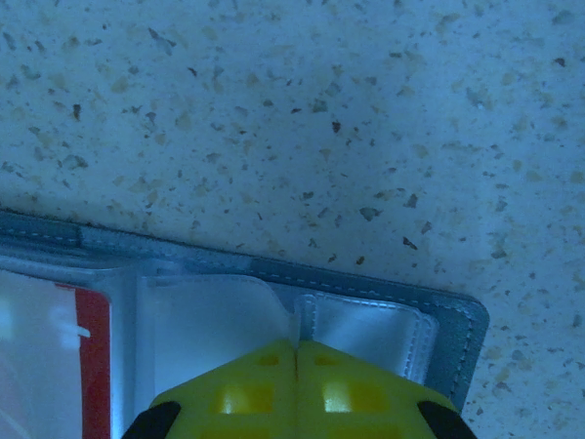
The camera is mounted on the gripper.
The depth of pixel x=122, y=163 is 9 centimetres.
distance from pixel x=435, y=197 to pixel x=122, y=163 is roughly 7 centimetres
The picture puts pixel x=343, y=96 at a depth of 8 centimetres.
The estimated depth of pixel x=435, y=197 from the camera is 9 centimetres.
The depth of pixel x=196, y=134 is 9 centimetres.
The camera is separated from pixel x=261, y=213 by 9 centimetres.
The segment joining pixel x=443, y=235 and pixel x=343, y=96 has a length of 4 centimetres.
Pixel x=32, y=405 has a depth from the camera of 9 centimetres.
